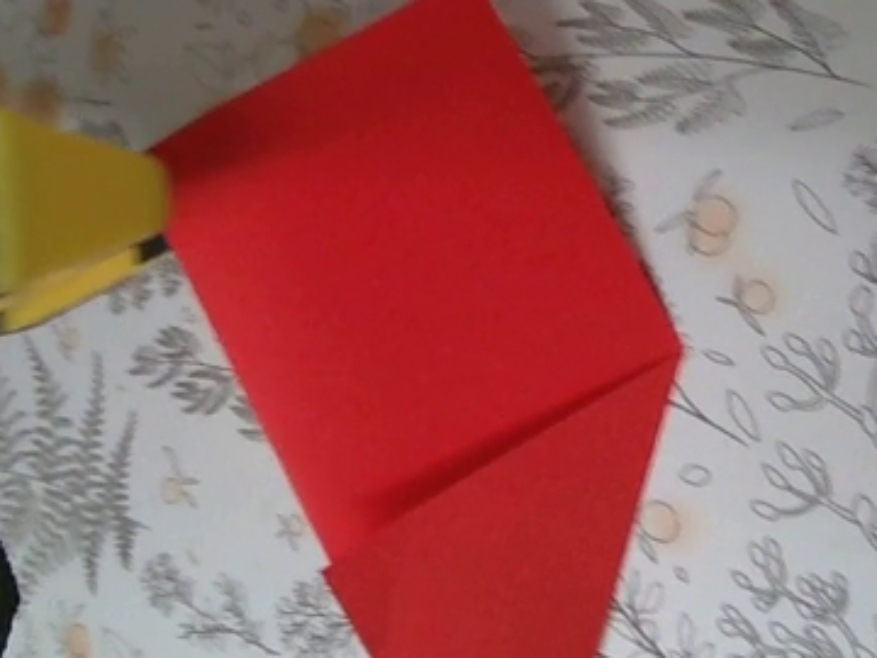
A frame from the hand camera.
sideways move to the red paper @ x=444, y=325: 1 mm left
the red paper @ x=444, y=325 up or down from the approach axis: down
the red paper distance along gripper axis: 118 mm
